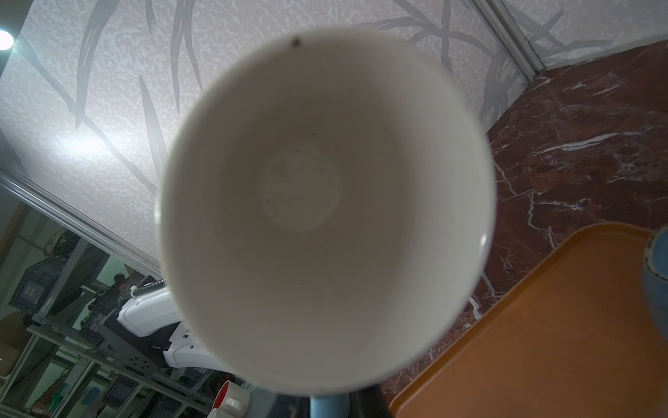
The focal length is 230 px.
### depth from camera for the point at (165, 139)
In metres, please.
0.590 metres

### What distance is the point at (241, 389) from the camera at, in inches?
28.6 inches

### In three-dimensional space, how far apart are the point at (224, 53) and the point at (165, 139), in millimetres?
246 millimetres

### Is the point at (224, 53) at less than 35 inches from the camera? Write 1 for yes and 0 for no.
1

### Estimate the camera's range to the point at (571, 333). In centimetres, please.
25.0 centimetres

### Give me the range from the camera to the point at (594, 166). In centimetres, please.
33.4 centimetres

